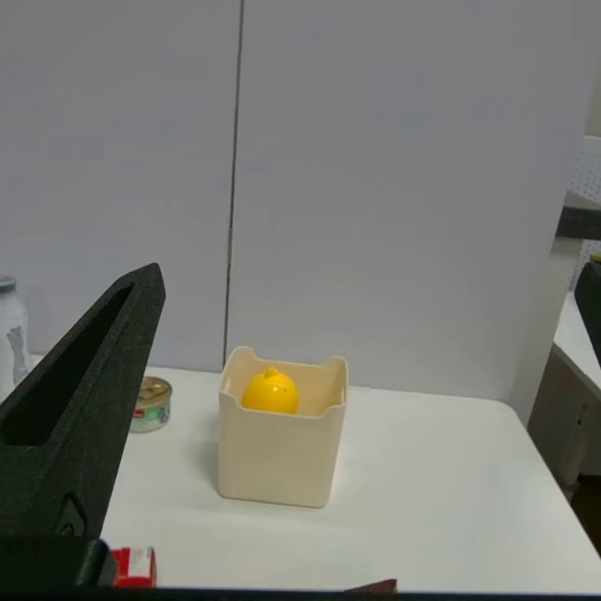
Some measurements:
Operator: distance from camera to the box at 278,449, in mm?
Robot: About 497 mm from the camera.
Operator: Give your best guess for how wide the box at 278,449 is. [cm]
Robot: Maybe 10.9 cm.
